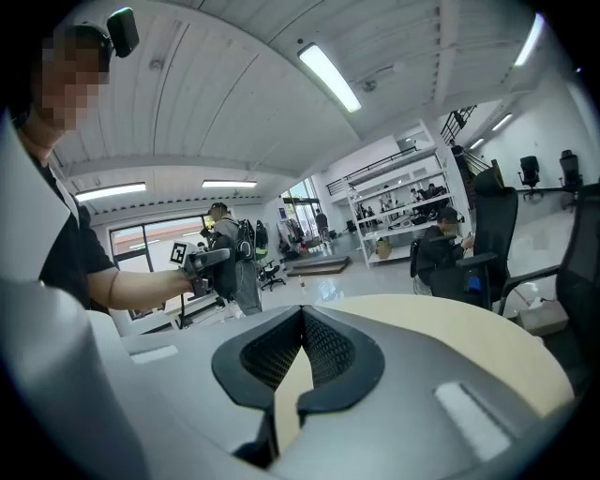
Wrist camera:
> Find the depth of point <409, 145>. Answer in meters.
Looks like 6.027 m.
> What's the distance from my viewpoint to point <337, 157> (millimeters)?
Point <337, 157> sits about 3219 mm away.
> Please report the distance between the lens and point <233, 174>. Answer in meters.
Maybe 2.953 m.
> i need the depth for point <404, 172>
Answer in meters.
Looks like 6.201 m.
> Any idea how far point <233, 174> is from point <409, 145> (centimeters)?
Straight line: 906.0 cm.
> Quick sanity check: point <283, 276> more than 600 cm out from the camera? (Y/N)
N
